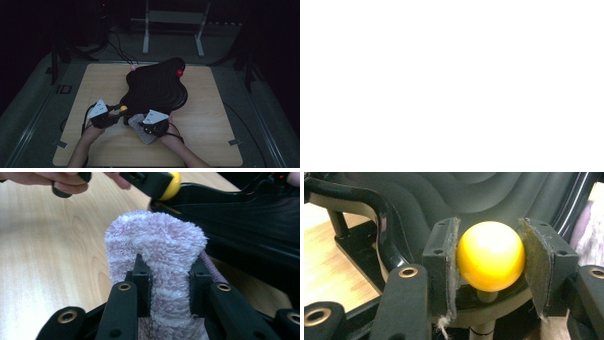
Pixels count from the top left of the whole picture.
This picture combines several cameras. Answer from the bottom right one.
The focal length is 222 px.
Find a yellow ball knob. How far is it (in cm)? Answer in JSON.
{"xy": [490, 256], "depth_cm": 7.9}
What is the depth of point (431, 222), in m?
0.17
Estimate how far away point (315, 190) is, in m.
0.20
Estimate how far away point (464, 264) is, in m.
0.09
